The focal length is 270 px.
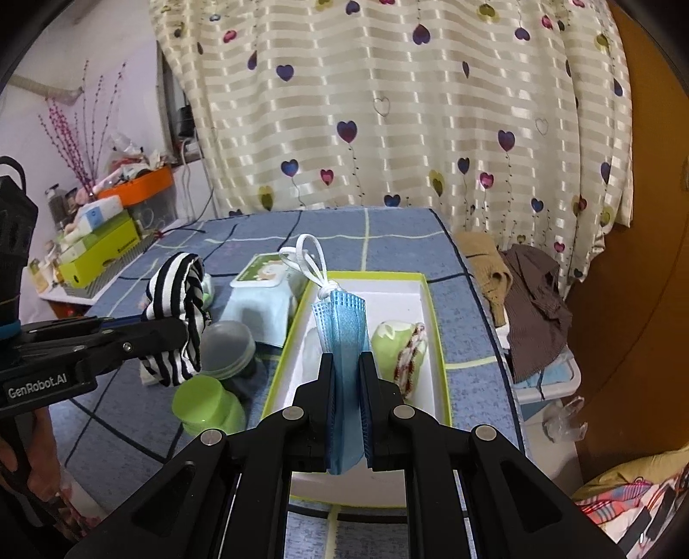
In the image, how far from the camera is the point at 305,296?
33.1 cm

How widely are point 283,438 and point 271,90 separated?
72.9 centimetres

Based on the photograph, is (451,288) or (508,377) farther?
(451,288)

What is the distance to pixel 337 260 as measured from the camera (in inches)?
17.91

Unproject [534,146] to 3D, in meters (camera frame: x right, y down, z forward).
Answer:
(0.559, -0.428, 0.535)

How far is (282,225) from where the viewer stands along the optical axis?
61.1cm

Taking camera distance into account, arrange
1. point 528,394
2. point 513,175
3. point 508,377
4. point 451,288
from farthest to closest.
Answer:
1. point 513,175
2. point 528,394
3. point 451,288
4. point 508,377

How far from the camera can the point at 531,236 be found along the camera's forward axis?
72.4cm

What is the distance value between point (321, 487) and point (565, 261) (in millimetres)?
950

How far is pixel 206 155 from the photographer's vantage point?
596mm

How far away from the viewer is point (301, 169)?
0.640 meters

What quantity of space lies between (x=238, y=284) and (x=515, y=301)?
67.1 cm

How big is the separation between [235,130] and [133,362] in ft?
2.080

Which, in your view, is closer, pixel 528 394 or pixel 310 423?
pixel 310 423

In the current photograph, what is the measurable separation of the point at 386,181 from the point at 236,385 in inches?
24.43

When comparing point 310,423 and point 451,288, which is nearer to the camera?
point 310,423

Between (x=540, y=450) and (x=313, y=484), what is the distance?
1007mm

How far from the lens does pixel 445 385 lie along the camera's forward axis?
21.1 cm

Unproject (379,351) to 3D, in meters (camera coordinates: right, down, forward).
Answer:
(0.035, 0.057, 0.252)

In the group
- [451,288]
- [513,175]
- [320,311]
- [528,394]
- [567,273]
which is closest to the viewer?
[320,311]

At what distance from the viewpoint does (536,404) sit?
1.816ft

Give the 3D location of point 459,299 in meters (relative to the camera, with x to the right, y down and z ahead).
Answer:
(0.158, 0.010, 0.337)

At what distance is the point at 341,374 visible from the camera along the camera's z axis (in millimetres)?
111
